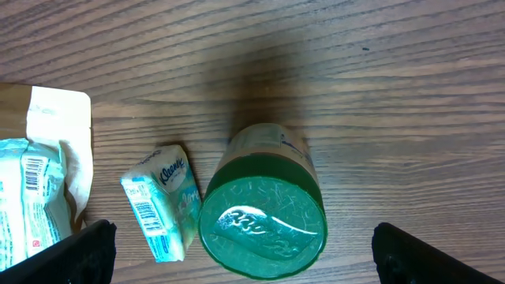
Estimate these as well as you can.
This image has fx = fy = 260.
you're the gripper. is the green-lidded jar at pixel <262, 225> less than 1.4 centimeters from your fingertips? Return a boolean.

false

